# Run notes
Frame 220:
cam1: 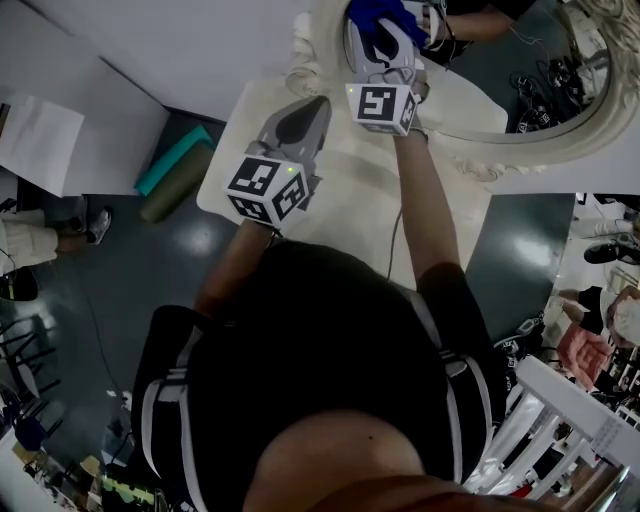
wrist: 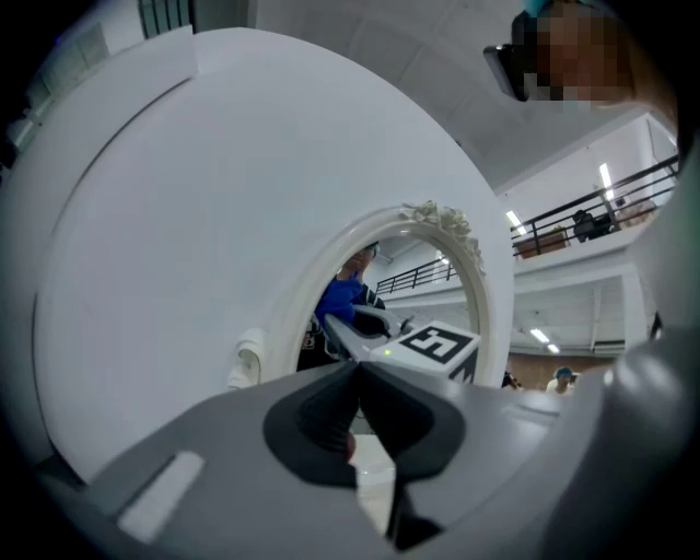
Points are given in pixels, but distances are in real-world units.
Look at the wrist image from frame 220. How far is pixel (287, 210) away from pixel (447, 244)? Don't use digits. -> Thirty-seven centimetres.
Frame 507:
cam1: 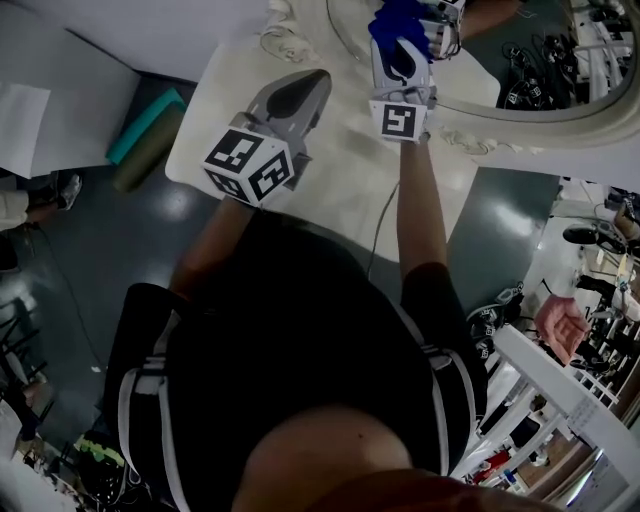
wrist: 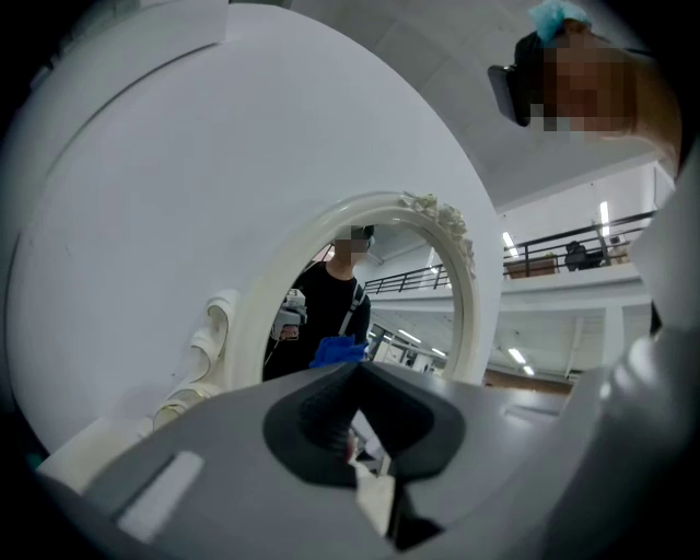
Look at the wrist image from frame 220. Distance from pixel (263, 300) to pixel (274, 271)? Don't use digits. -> Five centimetres.
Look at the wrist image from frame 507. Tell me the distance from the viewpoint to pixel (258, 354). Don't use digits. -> Nineteen centimetres.
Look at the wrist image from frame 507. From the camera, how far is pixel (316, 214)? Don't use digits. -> Twenty-six centimetres.
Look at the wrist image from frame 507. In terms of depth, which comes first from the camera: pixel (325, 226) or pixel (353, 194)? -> Pixel (325, 226).
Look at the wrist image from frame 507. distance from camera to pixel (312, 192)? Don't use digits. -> Twenty-six centimetres.
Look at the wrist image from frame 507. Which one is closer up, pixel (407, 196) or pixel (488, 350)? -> Pixel (407, 196).
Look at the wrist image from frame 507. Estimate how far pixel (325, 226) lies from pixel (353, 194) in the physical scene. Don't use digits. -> Eleven centimetres.
